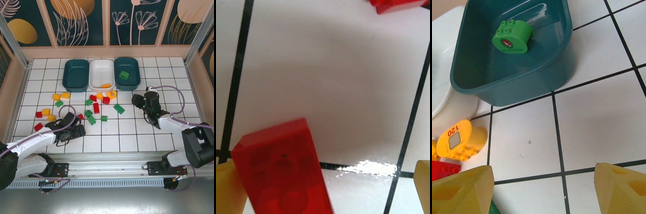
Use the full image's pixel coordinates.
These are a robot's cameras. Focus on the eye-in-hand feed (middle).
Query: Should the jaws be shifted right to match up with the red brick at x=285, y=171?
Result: No
